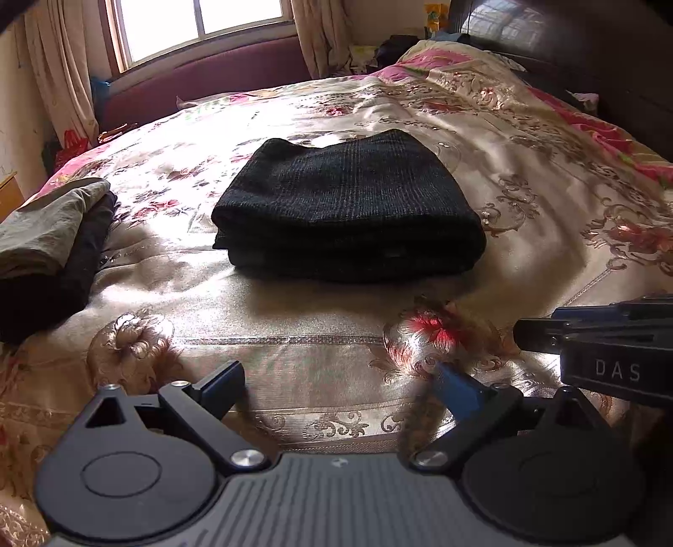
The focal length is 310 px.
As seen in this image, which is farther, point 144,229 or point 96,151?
point 96,151

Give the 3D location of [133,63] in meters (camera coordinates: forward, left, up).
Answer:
(1.621, 1.686, 1.878)

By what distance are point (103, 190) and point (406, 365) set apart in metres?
0.474

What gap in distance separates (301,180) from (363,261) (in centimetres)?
11.3

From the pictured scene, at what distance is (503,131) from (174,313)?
640 millimetres

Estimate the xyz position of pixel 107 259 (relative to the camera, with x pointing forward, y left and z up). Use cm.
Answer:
(30.7, 28.5, 4.1)

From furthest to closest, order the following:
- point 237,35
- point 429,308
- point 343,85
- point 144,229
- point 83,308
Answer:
point 237,35, point 343,85, point 144,229, point 83,308, point 429,308

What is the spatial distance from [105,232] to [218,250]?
21.2 centimetres

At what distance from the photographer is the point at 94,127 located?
1.554 meters

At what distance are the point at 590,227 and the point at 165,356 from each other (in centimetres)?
43.8

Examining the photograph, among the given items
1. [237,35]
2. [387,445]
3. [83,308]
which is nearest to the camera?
[387,445]

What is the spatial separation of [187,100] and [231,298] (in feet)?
7.634

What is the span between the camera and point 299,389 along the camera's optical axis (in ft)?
0.535

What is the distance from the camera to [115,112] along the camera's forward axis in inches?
64.19

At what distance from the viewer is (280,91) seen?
1.030 meters

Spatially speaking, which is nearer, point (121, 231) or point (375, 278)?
point (375, 278)

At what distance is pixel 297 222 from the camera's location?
228mm

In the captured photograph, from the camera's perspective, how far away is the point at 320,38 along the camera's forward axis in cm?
174.0

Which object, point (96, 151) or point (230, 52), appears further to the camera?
point (230, 52)

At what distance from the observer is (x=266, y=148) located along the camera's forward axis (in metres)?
0.331

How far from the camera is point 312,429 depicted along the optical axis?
5.83 inches

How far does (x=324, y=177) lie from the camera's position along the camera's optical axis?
0.296m

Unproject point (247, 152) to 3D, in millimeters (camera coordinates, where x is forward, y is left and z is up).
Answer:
(501, 163, 247)
